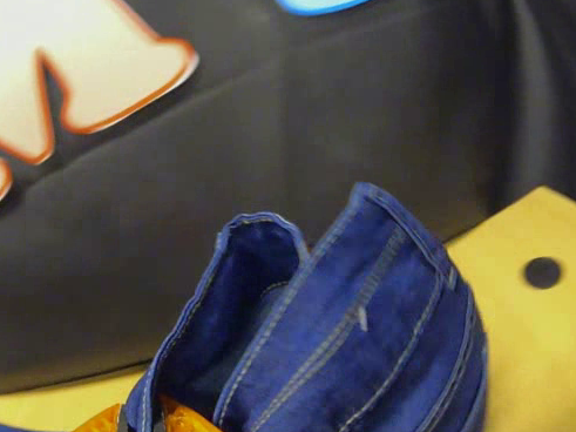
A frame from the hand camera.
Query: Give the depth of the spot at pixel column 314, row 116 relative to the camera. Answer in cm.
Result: ~38.3 cm
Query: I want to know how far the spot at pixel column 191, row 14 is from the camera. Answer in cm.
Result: ~31.3 cm
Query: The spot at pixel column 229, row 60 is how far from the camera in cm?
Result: ~34.0 cm
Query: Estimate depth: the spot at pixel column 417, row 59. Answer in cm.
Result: ~38.1 cm
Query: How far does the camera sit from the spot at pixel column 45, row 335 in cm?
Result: ~39.8 cm
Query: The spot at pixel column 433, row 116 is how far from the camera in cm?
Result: ~41.3 cm
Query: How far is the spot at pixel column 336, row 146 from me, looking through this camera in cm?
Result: ~40.0 cm
